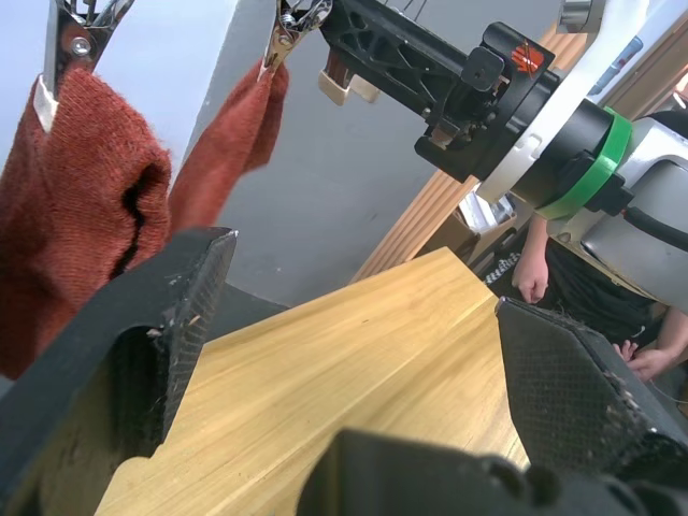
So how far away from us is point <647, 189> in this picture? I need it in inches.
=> 5.8 inches
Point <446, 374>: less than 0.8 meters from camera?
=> Yes
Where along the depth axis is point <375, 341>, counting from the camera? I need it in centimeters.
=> 38.9 centimeters
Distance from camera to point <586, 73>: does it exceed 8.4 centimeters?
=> Yes
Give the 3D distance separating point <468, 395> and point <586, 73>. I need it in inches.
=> 11.6 inches
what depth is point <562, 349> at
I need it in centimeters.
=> 7.8 centimeters
